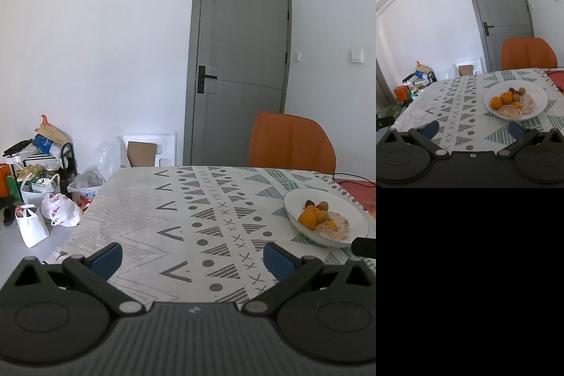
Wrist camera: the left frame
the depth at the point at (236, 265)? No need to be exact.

Approximately 30 centimetres.

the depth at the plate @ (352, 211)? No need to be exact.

Approximately 39 centimetres.

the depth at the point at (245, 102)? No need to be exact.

Approximately 168 centimetres.

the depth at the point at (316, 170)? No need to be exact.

Approximately 88 centimetres.

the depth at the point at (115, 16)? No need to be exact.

Approximately 124 centimetres.

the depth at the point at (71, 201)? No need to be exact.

Approximately 138 centimetres.

